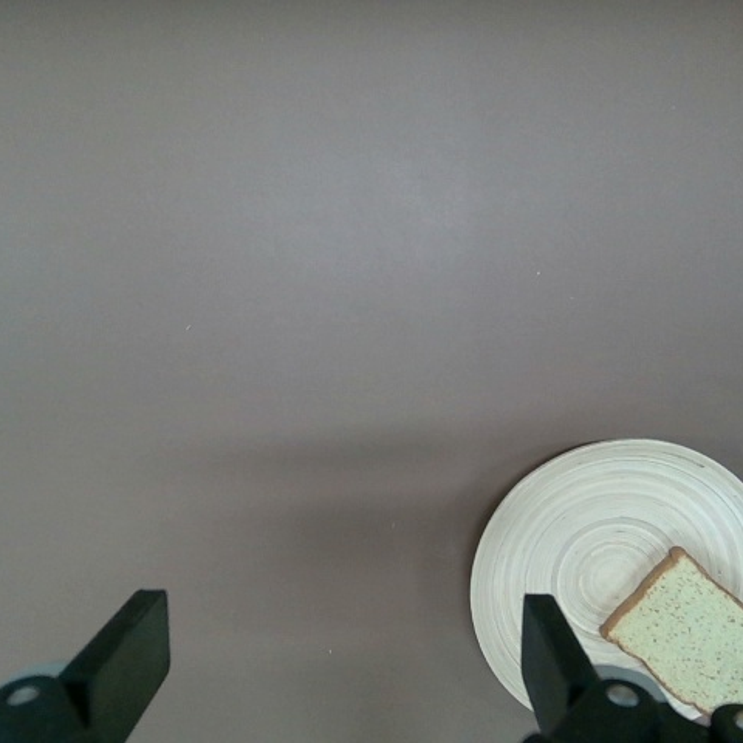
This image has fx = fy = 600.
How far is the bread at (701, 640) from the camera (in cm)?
57.3
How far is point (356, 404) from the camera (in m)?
0.583
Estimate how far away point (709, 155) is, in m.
0.548
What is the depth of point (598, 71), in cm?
54.1
